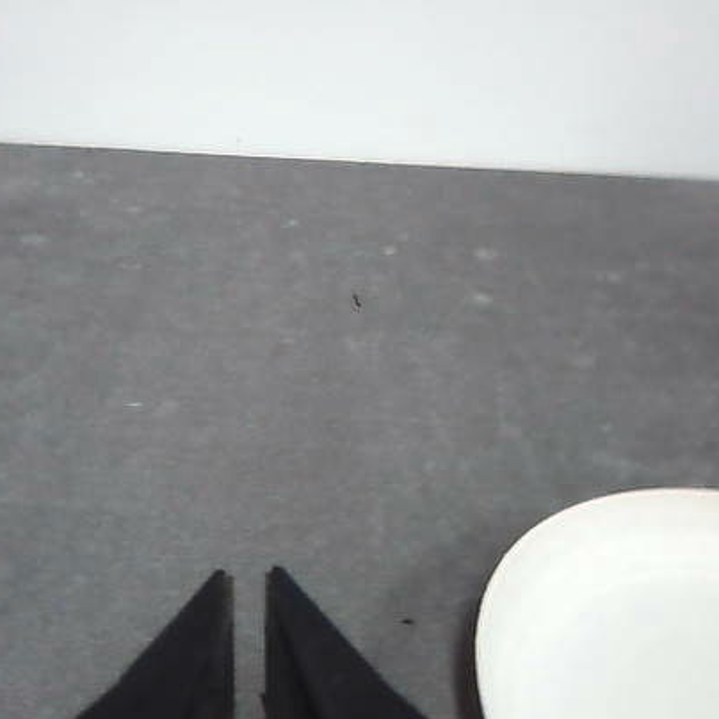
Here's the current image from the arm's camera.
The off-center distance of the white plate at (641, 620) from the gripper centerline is 13 centimeters to the right.
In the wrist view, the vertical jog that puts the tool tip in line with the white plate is 10 centimeters down.
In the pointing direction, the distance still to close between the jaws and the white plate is 13 centimeters.
